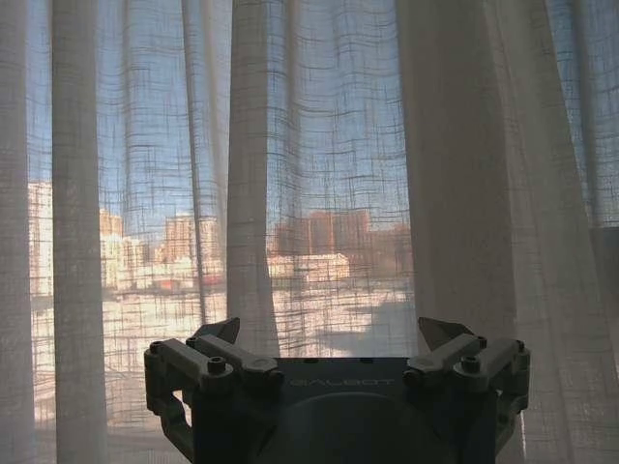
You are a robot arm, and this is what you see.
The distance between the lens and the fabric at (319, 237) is 55 cm.
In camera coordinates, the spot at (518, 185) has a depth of 51 cm.
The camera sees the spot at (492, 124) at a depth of 52 cm.
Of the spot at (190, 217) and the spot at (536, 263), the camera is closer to the spot at (536, 263).
